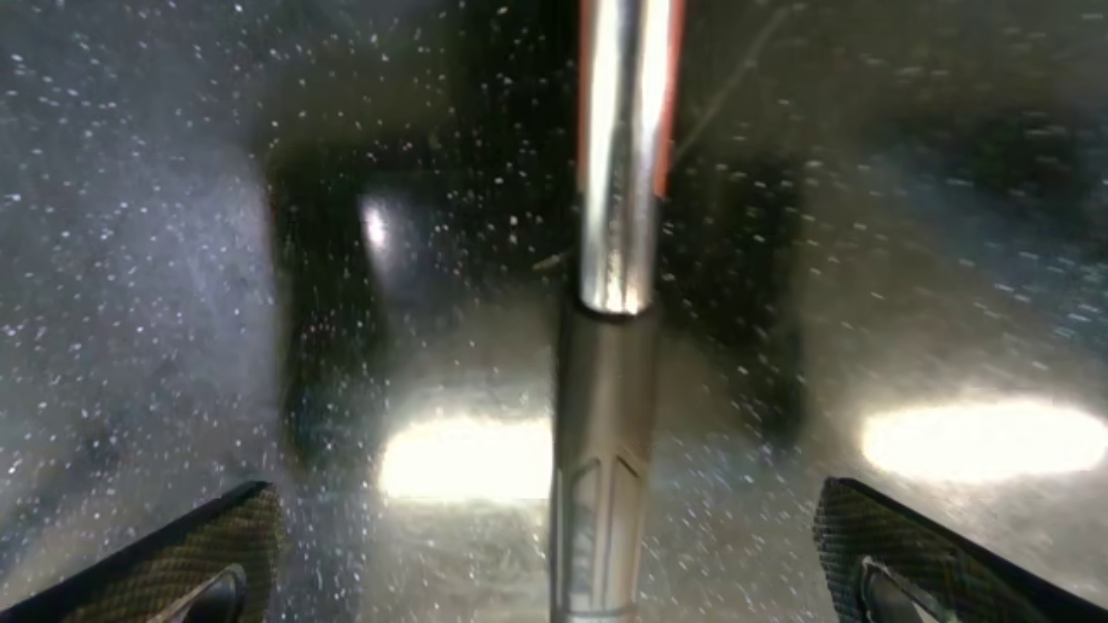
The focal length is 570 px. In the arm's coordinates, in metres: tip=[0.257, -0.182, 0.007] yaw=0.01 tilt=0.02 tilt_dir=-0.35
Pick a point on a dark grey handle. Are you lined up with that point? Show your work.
Dark grey handle: pixel (596, 459)
Going straight down, the gripper lands at: (552, 465)
Offset right in the image ~ 0.008 m
Offset up in the image ~ 0.003 m
Image right, in the arm's axes = (cos(yaw), sin(yaw)) = (cos(0.01), sin(0.01)) = (1.000, 0.010)
Image up, in the arm's axes = (-sin(yaw), cos(yaw)) = (-0.010, 1.000)
Move = offset right * image right + offset up * image up = 0.008 * (1.000, 0.010) + 0.003 * (-0.010, 1.000) = (0.008, 0.003) m
Goal = tip + move = (0.257, -0.182) + (0.008, 0.003) = (0.265, -0.179) m
Length of the move = sqrt(0.008**2 + 0.003**2) = 0.009 m
Lined up (within 0.02 m)? 0.009 < 0.02, so yes
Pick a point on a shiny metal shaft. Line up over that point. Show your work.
Shiny metal shaft: pixel (618, 156)
Going straight down, the gripper lands at: (552, 465)
Offset right in the image ~ 0.009 m
Offset up in the image ~ 0.055 m
Image right, in the arm's axes = (cos(yaw), sin(yaw)) = (cos(0.01), sin(0.01)) = (1.000, 0.010)
Image up, in the arm's axes = (-sin(yaw), cos(yaw)) = (-0.010, 1.000)
Move = offset right * image right + offset up * image up = 0.009 * (1.000, 0.010) + 0.055 * (-0.010, 1.000) = (0.008, 0.055) m
Goal = tip + move = (0.257, -0.182) + (0.008, 0.055) = (0.265, -0.127) m
Length of the move = sqrt(0.008**2 + 0.055**2) = 0.056 m
Already lined up (within 0.02 m)? 0.056 >= 0.02, so no
